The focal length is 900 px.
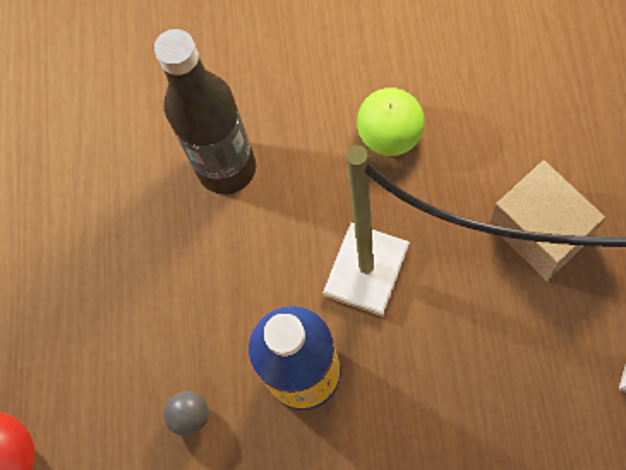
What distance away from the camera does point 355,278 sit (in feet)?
2.816

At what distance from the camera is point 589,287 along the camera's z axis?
0.851 metres

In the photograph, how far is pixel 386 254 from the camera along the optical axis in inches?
33.99

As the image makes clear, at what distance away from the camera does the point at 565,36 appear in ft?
3.090

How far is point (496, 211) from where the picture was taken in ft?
2.745

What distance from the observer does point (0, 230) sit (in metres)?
0.920

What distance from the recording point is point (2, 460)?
2.562 ft

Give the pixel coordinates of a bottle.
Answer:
(204,117)

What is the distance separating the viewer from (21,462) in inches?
31.23

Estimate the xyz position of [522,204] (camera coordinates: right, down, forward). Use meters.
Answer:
(0.194, -0.028, 0.820)
